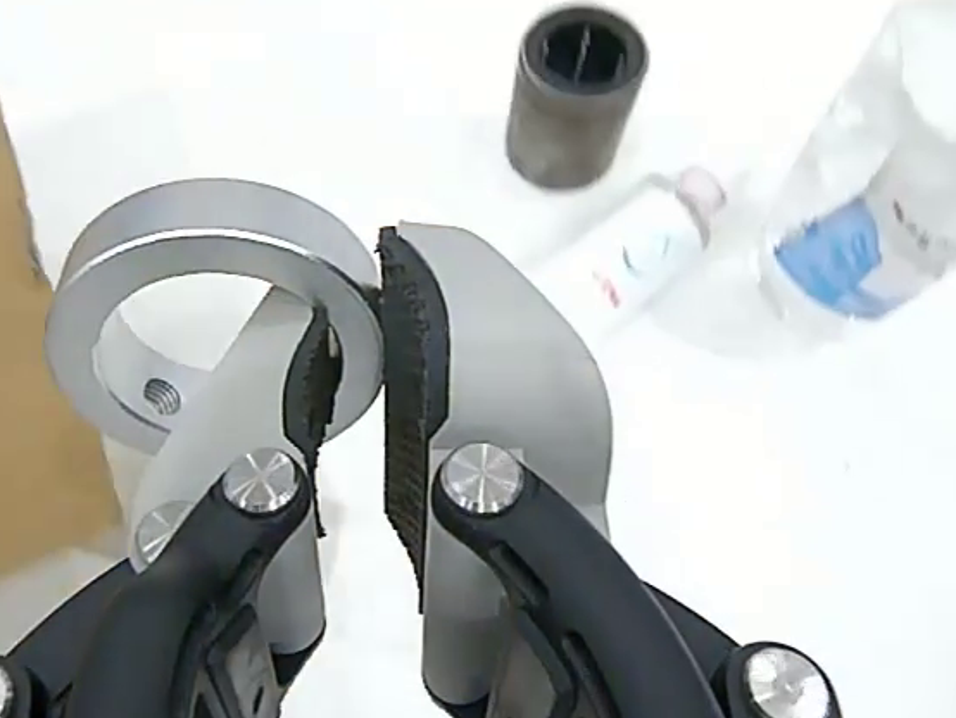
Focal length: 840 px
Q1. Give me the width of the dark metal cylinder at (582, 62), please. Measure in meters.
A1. From the image, the width of the dark metal cylinder at (582, 62) is estimated at 0.047 meters.

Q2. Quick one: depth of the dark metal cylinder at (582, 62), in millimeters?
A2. The camera sees the dark metal cylinder at (582, 62) at a depth of 349 millimeters.

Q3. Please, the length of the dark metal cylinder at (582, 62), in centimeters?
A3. End to end, the dark metal cylinder at (582, 62) spans about 8.1 centimeters.

